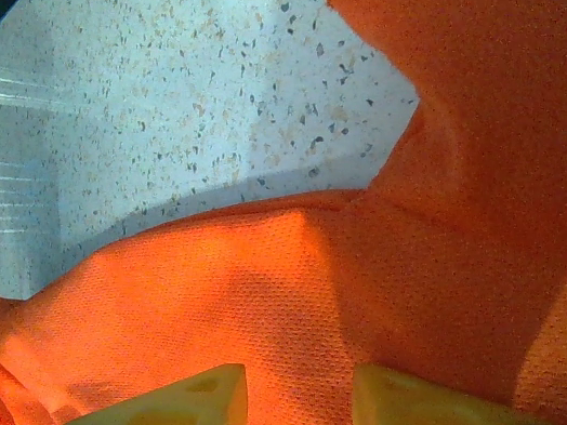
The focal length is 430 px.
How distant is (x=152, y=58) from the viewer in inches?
6.50

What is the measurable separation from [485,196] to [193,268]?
0.087 meters

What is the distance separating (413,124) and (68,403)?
7.55 inches

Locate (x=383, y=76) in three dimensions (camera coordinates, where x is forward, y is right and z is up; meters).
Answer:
(0.092, 0.022, 0.029)

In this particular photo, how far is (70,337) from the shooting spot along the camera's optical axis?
17.9 centimetres

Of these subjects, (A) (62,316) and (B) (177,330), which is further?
(A) (62,316)

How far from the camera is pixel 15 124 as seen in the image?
0.315 m

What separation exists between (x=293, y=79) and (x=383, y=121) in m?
0.031

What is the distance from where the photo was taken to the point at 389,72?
0.298 feet

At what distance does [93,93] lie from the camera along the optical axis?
0.207 metres

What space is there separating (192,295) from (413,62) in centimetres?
9.2

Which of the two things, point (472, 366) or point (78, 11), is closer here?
point (472, 366)

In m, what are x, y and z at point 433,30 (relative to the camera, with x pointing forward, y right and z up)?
(0.078, 0.028, 0.033)

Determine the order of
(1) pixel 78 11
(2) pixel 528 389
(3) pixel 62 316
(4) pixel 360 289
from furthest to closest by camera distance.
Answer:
(1) pixel 78 11 > (3) pixel 62 316 > (4) pixel 360 289 > (2) pixel 528 389

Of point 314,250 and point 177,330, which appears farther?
point 177,330

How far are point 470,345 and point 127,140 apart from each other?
0.157 meters

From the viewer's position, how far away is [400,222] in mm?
84

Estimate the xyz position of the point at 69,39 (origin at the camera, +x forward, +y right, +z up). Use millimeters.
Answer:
(229, -113, 92)

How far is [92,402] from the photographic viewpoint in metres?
0.176

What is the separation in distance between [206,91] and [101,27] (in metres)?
0.096

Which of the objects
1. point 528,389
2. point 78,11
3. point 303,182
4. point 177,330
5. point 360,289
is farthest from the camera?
point 78,11

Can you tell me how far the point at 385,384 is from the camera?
0.076 m

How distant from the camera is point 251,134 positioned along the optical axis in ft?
0.405
